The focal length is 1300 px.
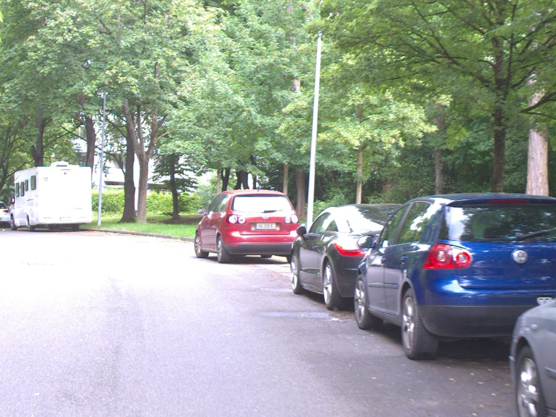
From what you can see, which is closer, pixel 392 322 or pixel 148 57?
pixel 392 322

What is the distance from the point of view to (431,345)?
451 inches

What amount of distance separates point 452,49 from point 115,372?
12677mm

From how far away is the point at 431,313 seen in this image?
11352mm

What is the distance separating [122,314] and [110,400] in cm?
646

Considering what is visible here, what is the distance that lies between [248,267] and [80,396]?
1669cm

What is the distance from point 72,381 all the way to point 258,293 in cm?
899

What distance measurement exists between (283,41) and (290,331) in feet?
82.1

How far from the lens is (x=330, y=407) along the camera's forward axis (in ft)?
30.7

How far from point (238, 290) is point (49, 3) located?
37.2 metres

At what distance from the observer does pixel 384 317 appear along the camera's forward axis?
13.6m

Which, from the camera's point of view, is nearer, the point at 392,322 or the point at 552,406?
the point at 552,406

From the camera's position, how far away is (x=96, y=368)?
36.9 ft

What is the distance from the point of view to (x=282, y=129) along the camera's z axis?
39.0 metres

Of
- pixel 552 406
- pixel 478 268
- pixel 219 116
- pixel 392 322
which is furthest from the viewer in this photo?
pixel 219 116

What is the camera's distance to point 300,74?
38804 mm

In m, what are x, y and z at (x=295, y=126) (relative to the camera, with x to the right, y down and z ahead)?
(0.43, -2.06, 33.02)

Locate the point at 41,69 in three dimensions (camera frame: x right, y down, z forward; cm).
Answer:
(-1035, -605, 5667)

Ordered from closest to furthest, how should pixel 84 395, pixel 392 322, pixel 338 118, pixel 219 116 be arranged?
pixel 84 395, pixel 392 322, pixel 338 118, pixel 219 116

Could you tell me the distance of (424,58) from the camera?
22.7 metres

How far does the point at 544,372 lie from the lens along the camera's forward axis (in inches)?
314

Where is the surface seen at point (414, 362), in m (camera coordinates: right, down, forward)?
(1.24, 1.39, 11.81)

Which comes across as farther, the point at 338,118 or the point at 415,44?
the point at 338,118
